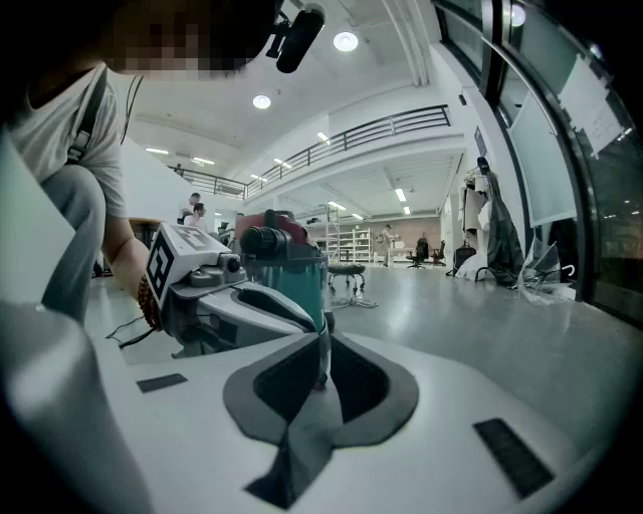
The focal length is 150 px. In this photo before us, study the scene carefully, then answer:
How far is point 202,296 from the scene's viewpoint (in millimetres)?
111

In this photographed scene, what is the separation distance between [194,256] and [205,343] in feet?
0.279

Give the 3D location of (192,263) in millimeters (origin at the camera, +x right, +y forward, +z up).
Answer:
(-131, 125, -7)

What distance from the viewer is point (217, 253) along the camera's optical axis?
15.9 centimetres

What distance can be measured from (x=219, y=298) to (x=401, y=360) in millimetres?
146

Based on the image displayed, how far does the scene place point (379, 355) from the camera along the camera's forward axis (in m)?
0.066

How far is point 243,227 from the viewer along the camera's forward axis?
0.338 meters

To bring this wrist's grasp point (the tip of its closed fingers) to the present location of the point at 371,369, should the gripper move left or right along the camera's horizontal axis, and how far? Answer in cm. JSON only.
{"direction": "right", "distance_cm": 2.9}

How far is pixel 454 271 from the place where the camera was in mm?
1657

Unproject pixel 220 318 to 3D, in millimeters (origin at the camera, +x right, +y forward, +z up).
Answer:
(-83, 104, -50)

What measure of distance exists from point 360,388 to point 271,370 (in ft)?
0.155

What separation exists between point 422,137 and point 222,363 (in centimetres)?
418.7

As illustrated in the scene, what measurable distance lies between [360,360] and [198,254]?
0.170 meters

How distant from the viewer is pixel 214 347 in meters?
0.104

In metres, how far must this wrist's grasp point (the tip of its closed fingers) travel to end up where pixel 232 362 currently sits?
0.063

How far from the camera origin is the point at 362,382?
0.207 feet

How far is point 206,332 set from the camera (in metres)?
0.103

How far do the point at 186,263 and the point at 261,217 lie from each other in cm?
23.4

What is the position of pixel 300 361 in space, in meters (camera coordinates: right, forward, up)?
(-0.013, 0.078, -0.062)

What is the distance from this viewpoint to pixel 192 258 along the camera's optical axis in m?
0.124
